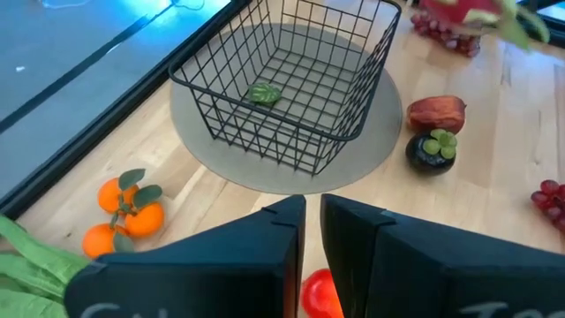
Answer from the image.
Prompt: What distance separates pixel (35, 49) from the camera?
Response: The camera is 1828mm from pixel (35, 49).

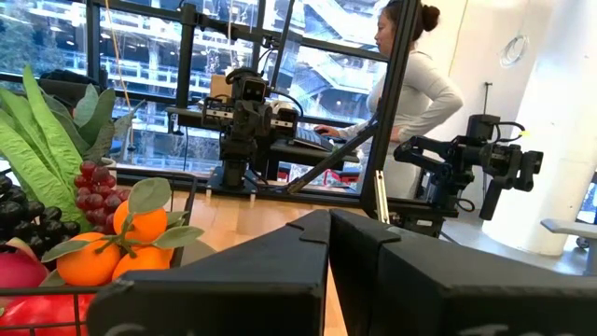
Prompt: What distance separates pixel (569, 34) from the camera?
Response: The camera is 2538mm from pixel (569, 34).

